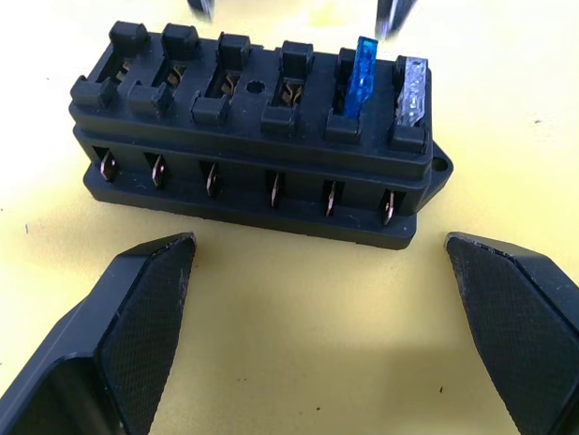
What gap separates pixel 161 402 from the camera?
0.271ft

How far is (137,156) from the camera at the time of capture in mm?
94

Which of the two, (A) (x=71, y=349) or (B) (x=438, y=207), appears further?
(B) (x=438, y=207)

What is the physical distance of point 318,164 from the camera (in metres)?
0.09

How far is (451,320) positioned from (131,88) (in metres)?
0.10

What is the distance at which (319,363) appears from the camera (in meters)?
0.09

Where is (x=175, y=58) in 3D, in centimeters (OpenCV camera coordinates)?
(-3.0, -4.2, 9.6)

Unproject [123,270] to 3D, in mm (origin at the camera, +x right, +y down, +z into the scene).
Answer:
(-32, 10, 70)

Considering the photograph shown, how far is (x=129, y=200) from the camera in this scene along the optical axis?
103 mm

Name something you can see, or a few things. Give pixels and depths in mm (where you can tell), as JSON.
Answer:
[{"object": "blue fuse", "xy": [361, 75], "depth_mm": 85}, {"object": "clear-grey fuse", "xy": [412, 88]}, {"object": "fuse box", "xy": [259, 142], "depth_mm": 84}]

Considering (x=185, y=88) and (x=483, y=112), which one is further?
(x=483, y=112)

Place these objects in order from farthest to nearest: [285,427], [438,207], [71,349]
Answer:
[438,207], [285,427], [71,349]

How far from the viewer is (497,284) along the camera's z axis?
0.08 meters

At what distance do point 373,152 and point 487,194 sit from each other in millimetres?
52

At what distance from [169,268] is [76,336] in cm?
2.6

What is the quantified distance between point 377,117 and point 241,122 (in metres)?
0.03

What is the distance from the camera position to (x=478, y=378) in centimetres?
8.8

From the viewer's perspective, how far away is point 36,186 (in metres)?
0.11
